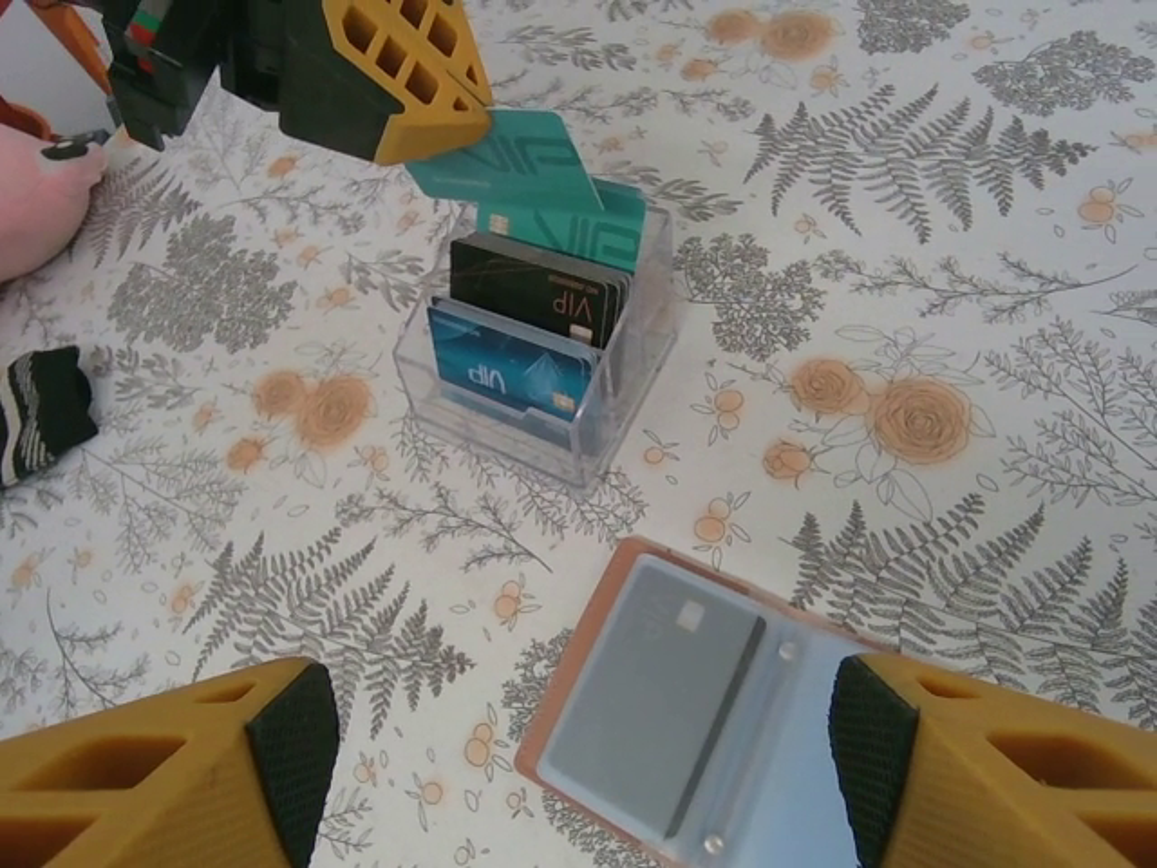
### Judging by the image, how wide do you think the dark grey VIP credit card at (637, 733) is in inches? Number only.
2.3

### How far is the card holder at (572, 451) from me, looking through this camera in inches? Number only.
12.0

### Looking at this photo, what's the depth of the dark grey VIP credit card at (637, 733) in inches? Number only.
10.6

